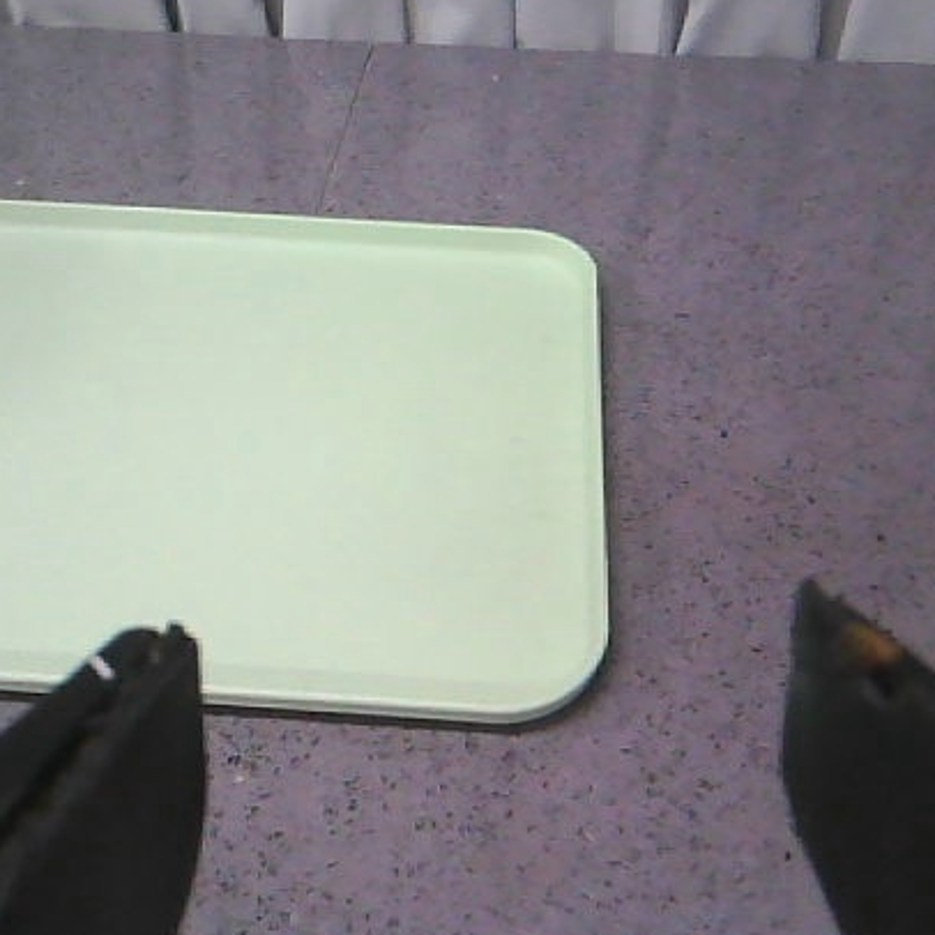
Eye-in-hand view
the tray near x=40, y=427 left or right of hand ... Left
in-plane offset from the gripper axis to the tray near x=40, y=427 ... 17 centimetres left and 9 centimetres down
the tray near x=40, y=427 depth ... 43 centimetres
